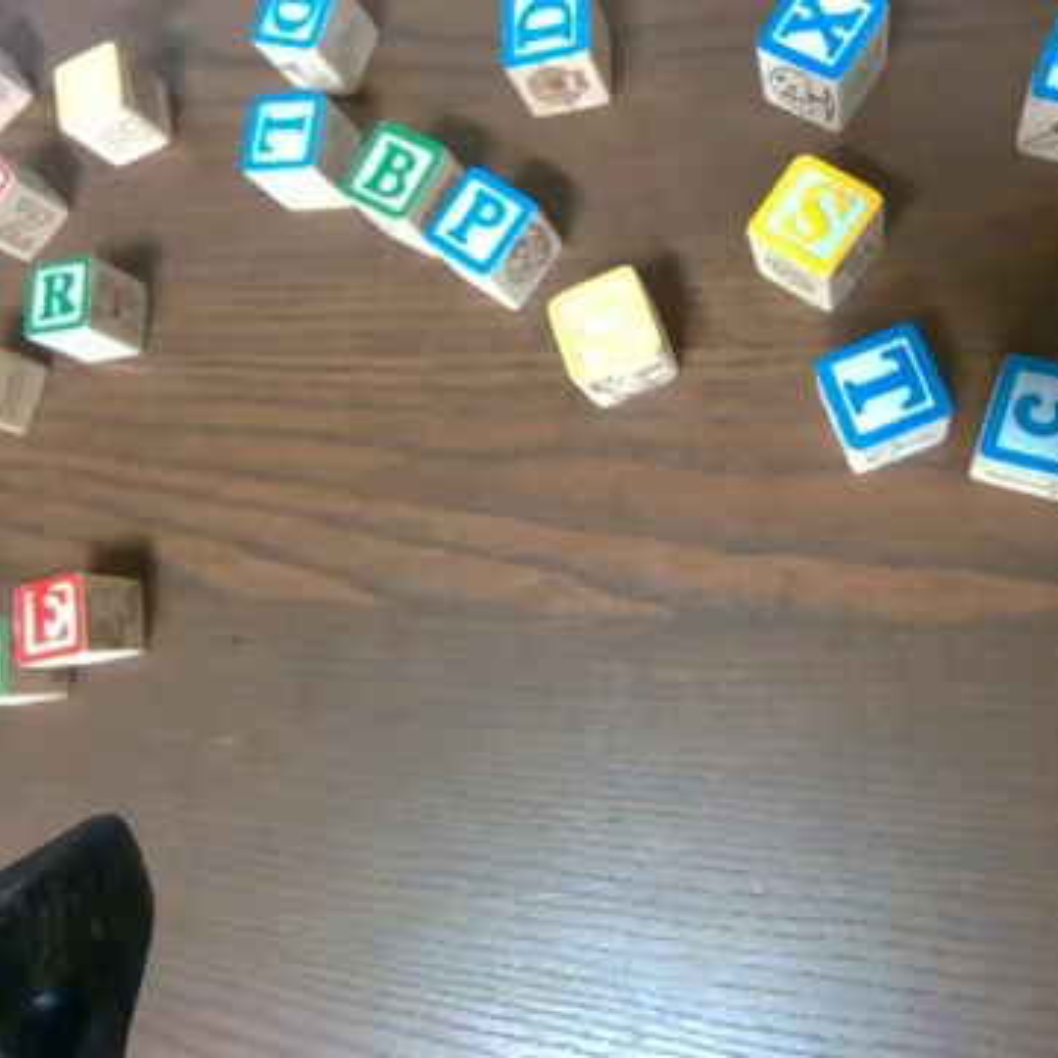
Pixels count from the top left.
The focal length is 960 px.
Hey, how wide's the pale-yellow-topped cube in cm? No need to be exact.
3
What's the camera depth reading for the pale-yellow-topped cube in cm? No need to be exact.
29
